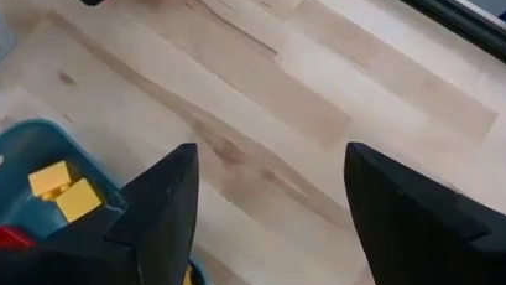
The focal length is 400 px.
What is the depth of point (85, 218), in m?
0.066
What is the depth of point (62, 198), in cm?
33.0
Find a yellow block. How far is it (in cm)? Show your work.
Location: (78, 201)
Edge pixels: (62, 210), (93, 190)
Apparent size = sqrt((93 - 62)^2 + (210 - 190)^2) = 37 px
Physical size: about 3.0 cm
Depth = focal length * physical size / apparent size = 400 * 3.0 / 37 = 32.4 cm
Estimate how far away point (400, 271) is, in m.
0.079
